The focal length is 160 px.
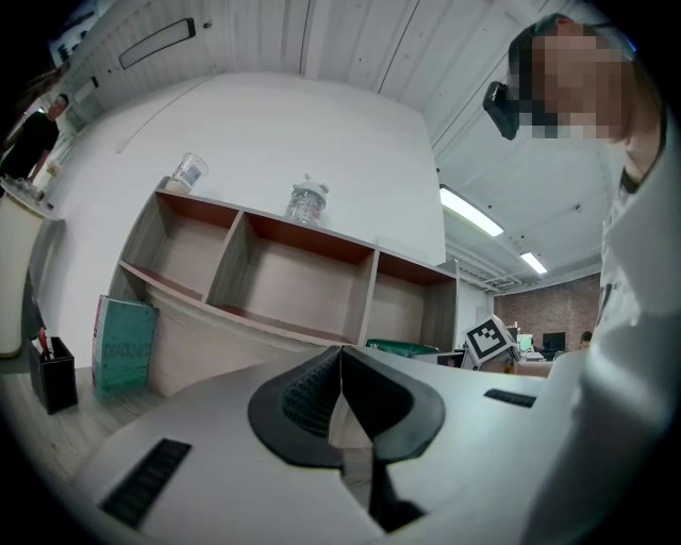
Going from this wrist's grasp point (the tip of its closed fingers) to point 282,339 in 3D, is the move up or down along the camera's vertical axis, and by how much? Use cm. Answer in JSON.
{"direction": "down", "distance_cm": 11.1}

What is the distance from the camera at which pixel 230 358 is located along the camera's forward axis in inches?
13.08

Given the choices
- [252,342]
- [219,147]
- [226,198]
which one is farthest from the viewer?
[219,147]

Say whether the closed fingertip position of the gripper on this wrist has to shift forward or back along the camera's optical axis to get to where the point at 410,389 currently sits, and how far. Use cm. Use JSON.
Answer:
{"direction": "back", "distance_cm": 5.5}

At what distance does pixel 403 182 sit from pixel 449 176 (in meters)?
1.641

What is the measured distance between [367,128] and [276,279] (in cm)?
88.9

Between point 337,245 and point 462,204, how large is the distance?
180.5 centimetres

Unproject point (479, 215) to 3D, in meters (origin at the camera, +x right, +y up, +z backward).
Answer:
(1.601, 0.630, -1.449)

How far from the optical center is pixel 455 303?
1.182ft

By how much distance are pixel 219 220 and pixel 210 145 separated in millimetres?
457

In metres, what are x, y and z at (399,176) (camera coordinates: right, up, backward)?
(0.262, 0.414, -0.622)

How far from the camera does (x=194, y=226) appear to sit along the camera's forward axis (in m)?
0.379

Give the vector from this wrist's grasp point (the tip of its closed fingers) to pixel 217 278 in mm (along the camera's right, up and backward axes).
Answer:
(-245, 38, -158)

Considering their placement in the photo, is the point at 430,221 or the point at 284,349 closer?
the point at 284,349

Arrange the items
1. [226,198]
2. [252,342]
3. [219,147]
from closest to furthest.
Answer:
[252,342] → [226,198] → [219,147]

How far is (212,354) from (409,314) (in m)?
0.571

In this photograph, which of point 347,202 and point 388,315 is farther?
point 347,202

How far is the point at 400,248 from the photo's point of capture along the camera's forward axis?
50.8 centimetres

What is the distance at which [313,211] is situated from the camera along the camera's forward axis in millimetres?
375

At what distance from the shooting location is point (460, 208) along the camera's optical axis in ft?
4.798

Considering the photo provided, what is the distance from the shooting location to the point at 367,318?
0.303 metres

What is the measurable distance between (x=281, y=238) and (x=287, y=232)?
0.162 feet

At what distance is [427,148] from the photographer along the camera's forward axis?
0.781 meters

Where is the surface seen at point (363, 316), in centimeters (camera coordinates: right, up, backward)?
(4.6, -9.1, -30.5)

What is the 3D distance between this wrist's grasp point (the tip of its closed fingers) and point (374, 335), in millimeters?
354

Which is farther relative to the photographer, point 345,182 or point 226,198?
point 345,182

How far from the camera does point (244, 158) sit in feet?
1.553
